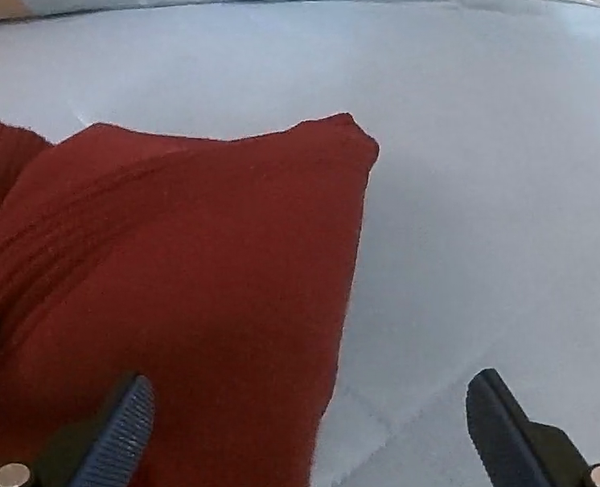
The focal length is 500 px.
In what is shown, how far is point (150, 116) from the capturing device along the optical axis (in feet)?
1.259

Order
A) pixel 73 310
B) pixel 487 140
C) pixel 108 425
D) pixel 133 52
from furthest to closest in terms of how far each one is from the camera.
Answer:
pixel 133 52
pixel 487 140
pixel 73 310
pixel 108 425

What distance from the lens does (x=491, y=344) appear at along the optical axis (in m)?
0.230

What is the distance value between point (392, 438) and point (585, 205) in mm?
223

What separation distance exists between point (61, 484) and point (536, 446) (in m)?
0.085

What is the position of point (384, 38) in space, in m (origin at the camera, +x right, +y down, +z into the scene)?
(0.090, -0.220, 0.495)

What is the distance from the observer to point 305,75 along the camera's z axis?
43.0cm

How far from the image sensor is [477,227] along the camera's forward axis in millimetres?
289

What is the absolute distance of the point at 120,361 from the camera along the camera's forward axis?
0.515 ft

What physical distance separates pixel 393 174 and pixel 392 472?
0.652 ft

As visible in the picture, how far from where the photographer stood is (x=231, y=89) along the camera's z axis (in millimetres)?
412

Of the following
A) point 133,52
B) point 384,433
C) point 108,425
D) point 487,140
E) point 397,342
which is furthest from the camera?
point 133,52

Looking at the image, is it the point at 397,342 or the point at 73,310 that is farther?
the point at 397,342

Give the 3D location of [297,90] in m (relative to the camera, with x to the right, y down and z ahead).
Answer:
(-0.002, -0.130, 0.409)

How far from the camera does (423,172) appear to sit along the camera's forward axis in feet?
1.076

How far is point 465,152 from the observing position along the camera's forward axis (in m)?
0.346

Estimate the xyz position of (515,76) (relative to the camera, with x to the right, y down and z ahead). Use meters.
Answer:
(0.212, -0.165, 0.438)

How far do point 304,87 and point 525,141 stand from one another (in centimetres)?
18.9

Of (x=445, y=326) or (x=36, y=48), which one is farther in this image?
(x=36, y=48)

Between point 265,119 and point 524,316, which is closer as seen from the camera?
point 524,316

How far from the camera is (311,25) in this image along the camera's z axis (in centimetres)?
52.2

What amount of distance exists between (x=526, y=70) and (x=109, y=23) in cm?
50.2

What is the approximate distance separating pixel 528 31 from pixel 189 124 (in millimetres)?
423
